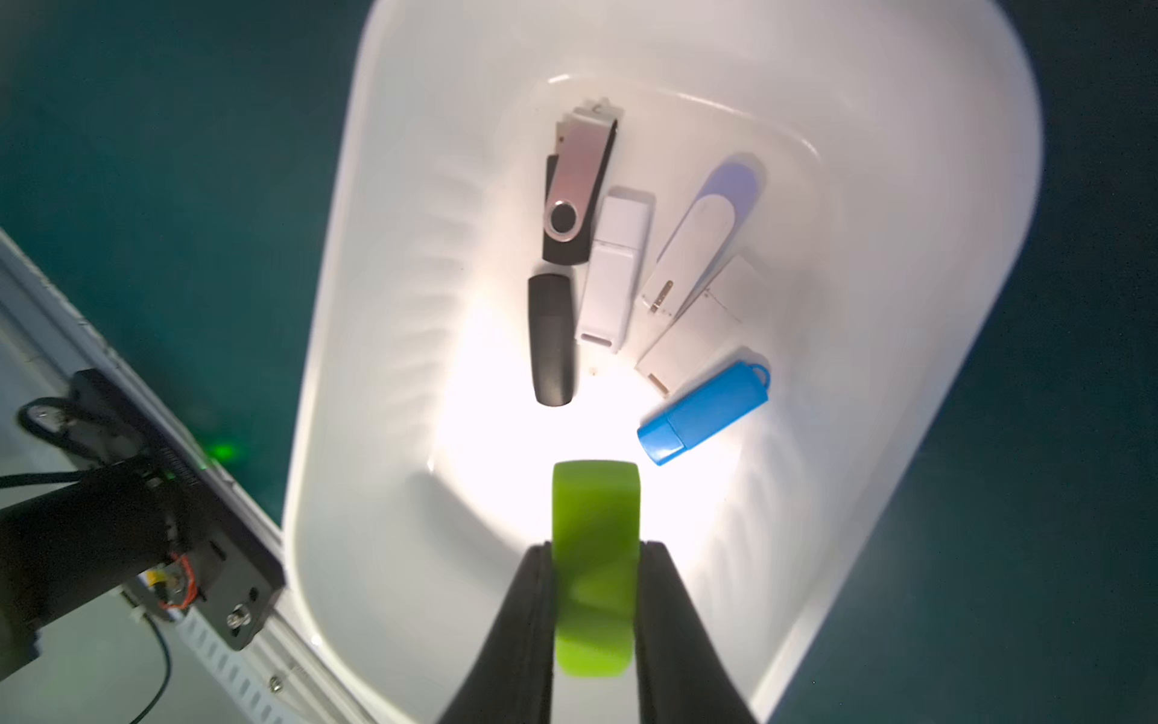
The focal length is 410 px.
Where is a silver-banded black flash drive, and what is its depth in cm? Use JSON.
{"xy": [585, 139], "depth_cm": 15.4}
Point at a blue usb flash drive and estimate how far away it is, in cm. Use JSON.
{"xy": [733, 393], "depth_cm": 15.4}
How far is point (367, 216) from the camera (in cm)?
12.1
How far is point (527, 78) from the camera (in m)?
0.15
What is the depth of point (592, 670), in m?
0.08
